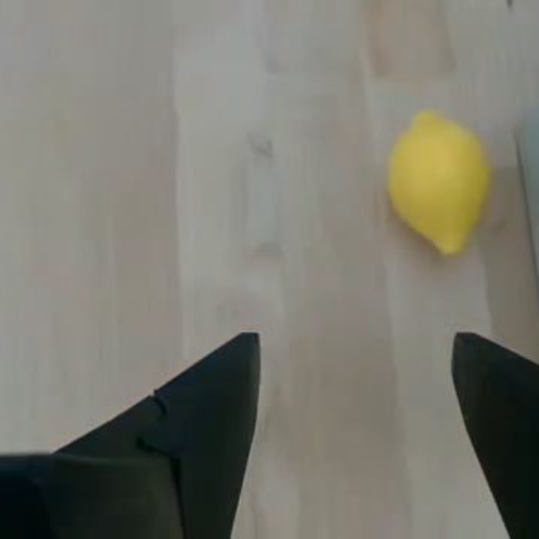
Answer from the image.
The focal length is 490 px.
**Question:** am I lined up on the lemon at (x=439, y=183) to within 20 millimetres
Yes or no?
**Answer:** No.

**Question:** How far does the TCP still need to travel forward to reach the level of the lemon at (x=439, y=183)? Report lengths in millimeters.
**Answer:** 98 millimetres.

